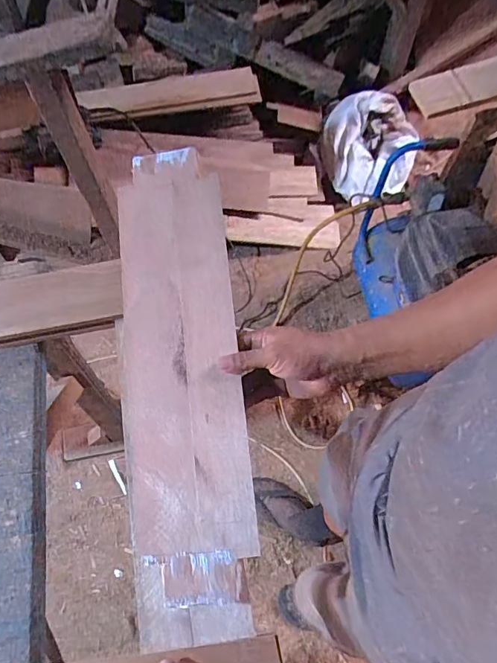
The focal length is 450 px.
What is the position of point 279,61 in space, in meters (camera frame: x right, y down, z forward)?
(0.078, -0.879, 1.719)

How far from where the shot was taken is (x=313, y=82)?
1800 millimetres

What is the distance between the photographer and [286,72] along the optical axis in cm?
176.6

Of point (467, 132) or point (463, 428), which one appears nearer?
point (463, 428)

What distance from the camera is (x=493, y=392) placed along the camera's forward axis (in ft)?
1.029

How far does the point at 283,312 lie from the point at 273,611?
931 millimetres

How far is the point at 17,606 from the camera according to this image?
505 millimetres

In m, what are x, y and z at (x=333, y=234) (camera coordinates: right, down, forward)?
(0.278, -0.315, 1.733)

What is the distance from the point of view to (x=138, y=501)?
0.479 m

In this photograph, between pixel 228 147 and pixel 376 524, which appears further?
pixel 228 147

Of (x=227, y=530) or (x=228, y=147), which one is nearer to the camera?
(x=227, y=530)

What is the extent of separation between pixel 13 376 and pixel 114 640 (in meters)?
0.888

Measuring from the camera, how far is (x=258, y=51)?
5.461 feet

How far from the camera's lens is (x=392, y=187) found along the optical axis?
1803 mm

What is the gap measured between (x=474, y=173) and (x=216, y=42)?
3.028ft

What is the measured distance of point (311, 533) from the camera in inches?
49.51

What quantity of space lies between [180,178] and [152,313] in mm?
200

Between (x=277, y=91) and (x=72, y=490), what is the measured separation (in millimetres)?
1555

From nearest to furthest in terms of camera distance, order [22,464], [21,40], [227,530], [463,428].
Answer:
[463,428] → [227,530] → [22,464] → [21,40]

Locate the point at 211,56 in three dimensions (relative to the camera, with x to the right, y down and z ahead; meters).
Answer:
(-0.149, -0.906, 1.706)

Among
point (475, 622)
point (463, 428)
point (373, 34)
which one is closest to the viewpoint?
point (475, 622)

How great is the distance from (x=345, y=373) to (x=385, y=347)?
0.157 ft

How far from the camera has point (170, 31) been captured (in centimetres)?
157.8
